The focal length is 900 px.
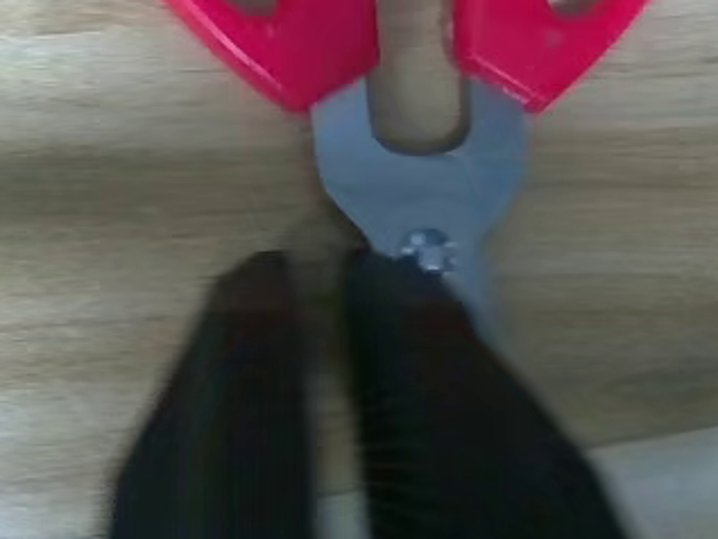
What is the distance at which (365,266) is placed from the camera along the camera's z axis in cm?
9.2

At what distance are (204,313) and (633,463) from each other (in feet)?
0.208

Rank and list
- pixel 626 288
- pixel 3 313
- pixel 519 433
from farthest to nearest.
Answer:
pixel 626 288
pixel 3 313
pixel 519 433

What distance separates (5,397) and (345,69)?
2.08 inches

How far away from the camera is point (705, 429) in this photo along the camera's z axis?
0.120 m

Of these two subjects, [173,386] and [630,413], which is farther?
[630,413]

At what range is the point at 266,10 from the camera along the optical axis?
103mm

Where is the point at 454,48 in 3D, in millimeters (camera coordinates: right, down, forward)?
(11, -27, 108)

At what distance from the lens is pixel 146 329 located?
0.325 ft

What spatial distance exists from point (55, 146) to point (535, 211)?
0.191 ft

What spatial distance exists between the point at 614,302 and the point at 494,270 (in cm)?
1.6

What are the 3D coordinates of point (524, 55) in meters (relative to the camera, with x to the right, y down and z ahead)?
(0.020, -0.026, 0.108)

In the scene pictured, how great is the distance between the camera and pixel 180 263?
0.101m

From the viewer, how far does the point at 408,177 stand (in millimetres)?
104

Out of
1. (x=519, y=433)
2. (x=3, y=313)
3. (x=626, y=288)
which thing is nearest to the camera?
(x=519, y=433)

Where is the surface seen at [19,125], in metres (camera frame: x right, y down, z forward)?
(-0.038, -0.016, 0.095)

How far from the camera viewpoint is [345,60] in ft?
0.335

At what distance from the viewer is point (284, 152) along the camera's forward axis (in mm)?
105

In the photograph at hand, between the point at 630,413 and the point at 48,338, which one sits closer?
the point at 48,338

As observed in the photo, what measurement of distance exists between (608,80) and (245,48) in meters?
0.048

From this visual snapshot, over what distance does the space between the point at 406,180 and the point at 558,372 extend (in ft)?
0.101

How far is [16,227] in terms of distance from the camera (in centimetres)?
9.5

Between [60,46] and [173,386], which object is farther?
[60,46]
